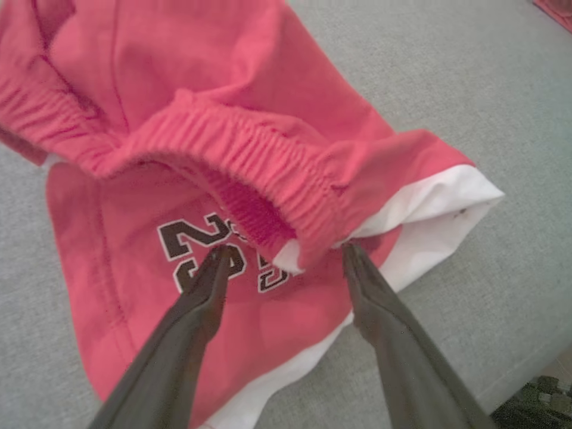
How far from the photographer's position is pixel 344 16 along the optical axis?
0.23 metres

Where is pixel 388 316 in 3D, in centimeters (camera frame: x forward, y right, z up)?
(7.3, 2.6, -2.6)

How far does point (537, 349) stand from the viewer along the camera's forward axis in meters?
0.16

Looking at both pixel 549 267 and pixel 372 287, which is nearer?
pixel 372 287

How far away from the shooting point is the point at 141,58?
8.9 centimetres

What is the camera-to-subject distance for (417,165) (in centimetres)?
12.6

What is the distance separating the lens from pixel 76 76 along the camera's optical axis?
90 mm

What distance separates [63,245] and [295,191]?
11.0cm

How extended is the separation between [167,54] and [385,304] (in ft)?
0.32

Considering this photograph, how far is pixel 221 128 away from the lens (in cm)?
7.8

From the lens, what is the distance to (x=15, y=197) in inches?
5.23

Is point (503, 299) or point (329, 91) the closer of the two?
point (329, 91)

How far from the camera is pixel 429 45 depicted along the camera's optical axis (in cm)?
23.4

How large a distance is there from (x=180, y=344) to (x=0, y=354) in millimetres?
100

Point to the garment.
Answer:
(236, 90)

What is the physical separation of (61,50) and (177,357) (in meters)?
0.10

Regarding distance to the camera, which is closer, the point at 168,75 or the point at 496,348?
the point at 168,75

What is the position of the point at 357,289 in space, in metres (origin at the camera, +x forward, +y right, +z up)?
(0.083, 0.021, -0.021)
